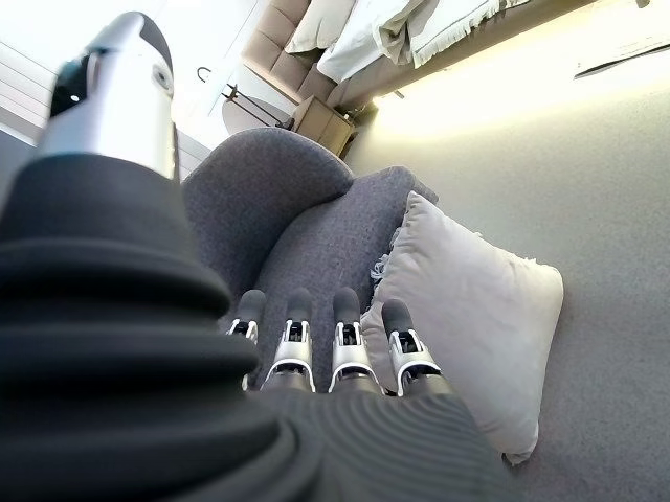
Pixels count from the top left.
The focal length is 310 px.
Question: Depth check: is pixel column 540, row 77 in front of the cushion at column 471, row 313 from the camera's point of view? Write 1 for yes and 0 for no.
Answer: 0

